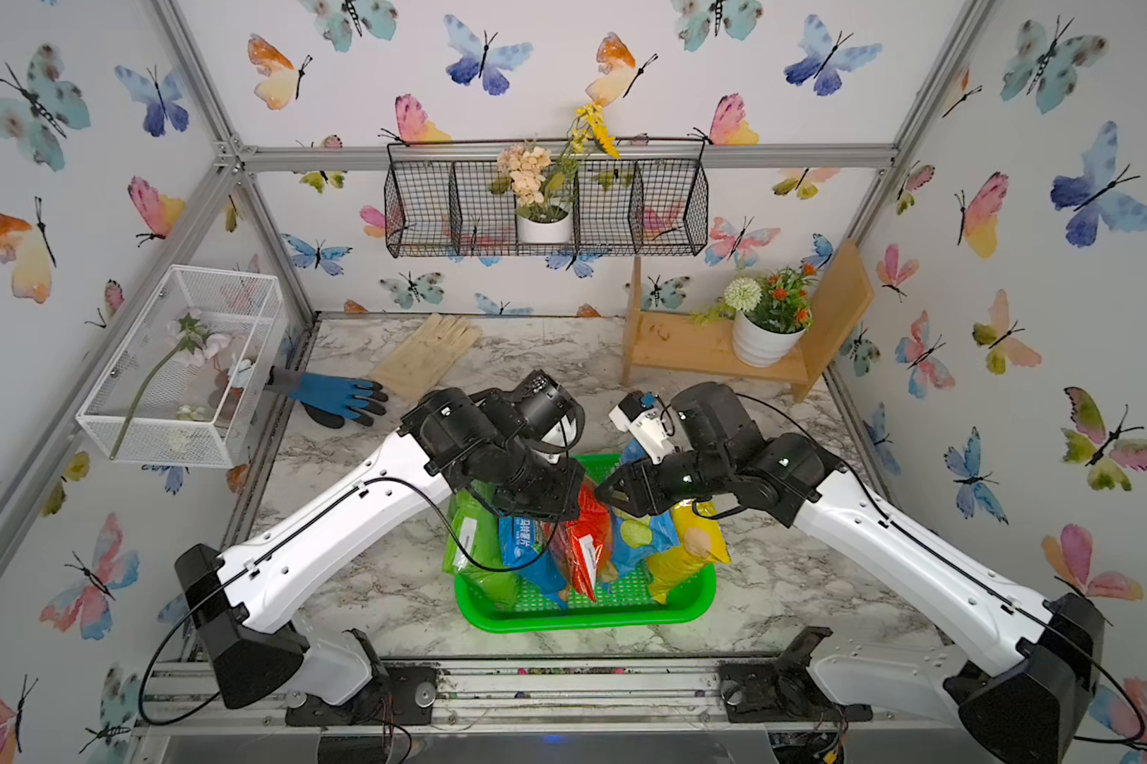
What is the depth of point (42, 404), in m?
0.592
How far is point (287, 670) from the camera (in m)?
0.445
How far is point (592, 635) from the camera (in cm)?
81.2
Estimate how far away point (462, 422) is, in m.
0.464
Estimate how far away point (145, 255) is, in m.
0.775
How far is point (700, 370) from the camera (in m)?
1.084
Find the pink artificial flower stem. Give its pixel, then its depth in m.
(187, 337), 0.754 m
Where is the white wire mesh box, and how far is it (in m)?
(183, 385), 0.740 m
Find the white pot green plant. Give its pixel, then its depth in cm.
(770, 313), 97.8 cm
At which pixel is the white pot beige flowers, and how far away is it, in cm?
(544, 209), 91.4 cm
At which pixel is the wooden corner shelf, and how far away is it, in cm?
(654, 338), 109.4 cm
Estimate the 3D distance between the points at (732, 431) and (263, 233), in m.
0.956
